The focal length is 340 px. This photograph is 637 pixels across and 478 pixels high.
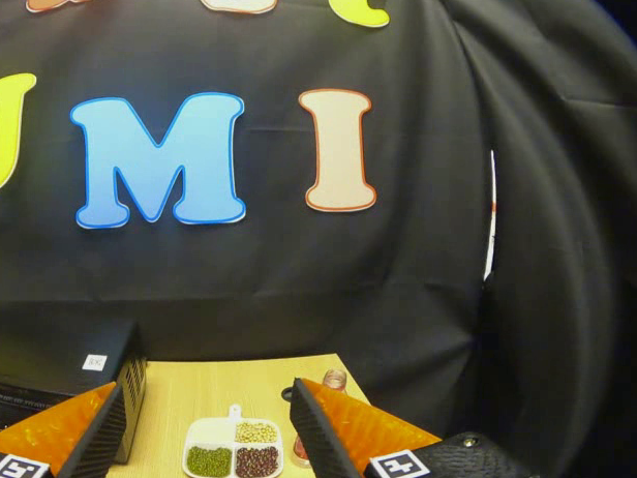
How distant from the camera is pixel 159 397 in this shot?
0.500m

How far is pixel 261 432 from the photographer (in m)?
0.447

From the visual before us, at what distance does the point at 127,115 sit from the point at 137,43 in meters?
0.190

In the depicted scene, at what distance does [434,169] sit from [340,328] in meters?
0.463

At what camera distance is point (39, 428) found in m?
0.064

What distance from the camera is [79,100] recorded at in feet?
1.520

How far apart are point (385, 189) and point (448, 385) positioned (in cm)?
61.5

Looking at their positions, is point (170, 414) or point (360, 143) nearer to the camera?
point (170, 414)

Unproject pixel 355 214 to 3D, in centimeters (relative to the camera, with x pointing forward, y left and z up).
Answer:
(70.1, -8.0, 5.7)

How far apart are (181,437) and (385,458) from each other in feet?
1.651

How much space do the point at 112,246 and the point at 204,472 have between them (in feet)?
1.608

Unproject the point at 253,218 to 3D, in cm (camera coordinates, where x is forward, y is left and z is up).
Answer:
(62.8, 12.4, 4.4)

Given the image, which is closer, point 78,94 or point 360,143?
point 78,94

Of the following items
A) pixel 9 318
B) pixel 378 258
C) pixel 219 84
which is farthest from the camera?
pixel 378 258

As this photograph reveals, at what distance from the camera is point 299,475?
37.9cm

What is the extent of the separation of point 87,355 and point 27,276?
30.9 centimetres

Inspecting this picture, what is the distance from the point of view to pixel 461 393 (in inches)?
31.10

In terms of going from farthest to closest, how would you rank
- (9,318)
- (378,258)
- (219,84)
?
(378,258)
(219,84)
(9,318)

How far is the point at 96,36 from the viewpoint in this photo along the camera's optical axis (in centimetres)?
44.7

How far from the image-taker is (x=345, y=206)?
0.689 meters

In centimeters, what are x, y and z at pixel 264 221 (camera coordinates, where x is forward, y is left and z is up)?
(63.6, 10.5, 3.8)

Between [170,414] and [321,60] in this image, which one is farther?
[321,60]

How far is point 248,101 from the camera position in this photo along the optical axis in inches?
23.21
